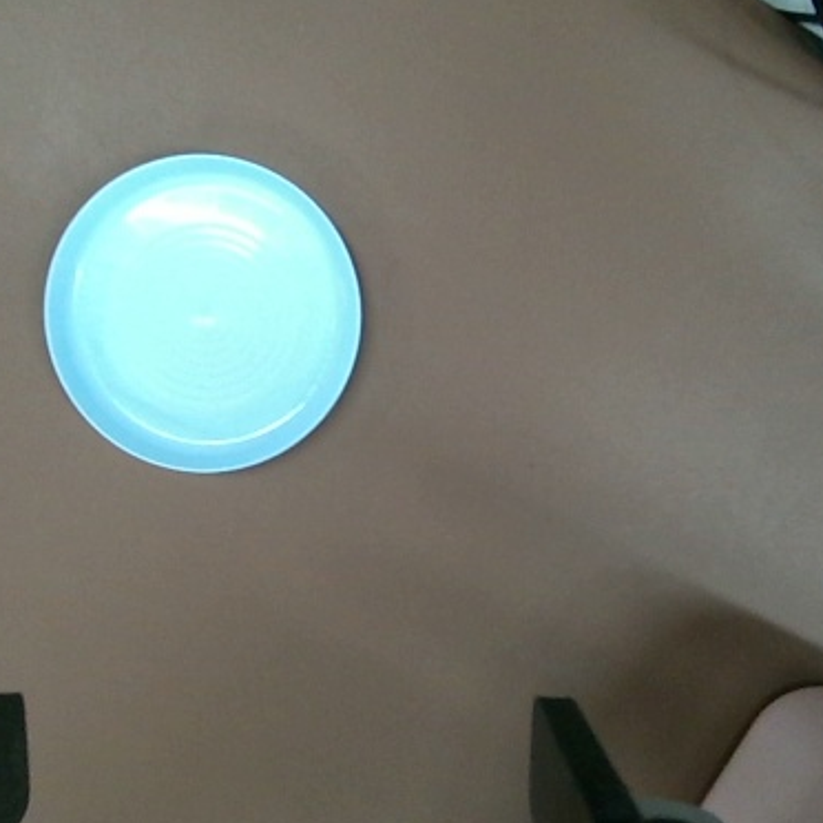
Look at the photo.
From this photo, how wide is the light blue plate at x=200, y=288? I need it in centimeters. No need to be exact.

It's about 18 centimeters across.

